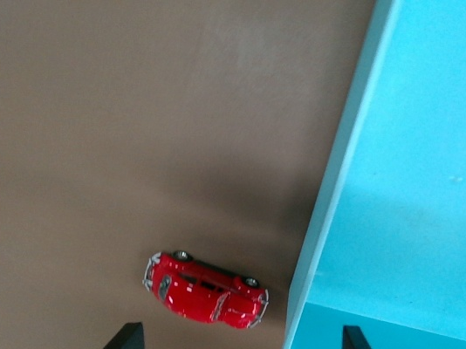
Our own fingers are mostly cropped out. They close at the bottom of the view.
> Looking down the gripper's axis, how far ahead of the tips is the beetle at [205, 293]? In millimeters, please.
Approximately 126 mm.
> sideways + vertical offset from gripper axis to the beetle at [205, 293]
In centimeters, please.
Go 4.2 cm left and 2.6 cm down.
